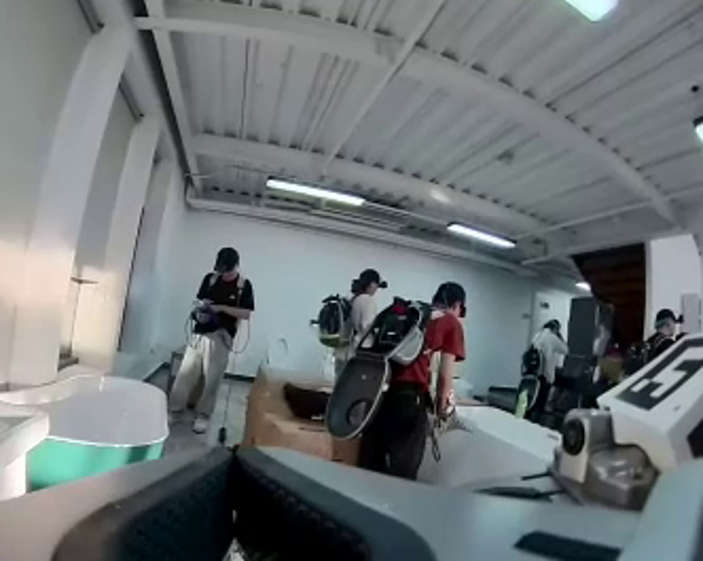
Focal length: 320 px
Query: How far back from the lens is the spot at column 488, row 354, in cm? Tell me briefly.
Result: 480 centimeters, roughly.
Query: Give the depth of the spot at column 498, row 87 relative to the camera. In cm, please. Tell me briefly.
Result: It's 207 centimeters away.
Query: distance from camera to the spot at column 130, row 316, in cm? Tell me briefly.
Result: It's 244 centimeters away.
